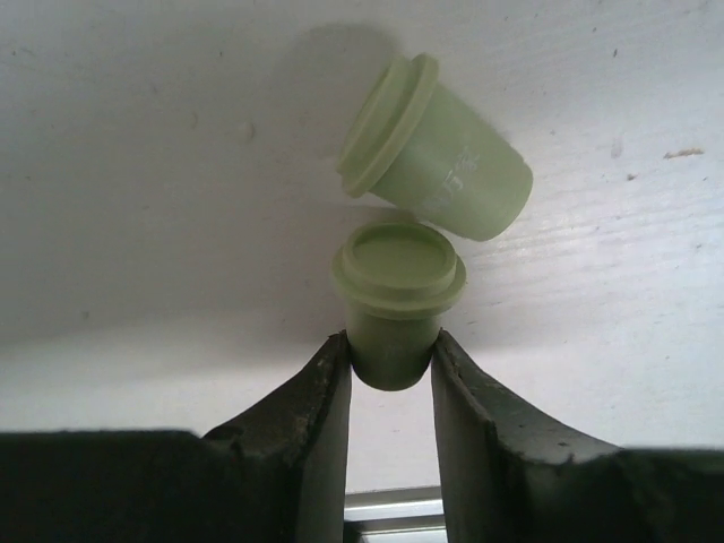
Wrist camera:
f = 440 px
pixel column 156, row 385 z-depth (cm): 17.1
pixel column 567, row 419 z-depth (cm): 15.7
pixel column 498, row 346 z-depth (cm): 14.7
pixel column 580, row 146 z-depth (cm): 11.8
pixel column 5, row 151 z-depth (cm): 13.5
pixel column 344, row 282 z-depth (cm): 11.3
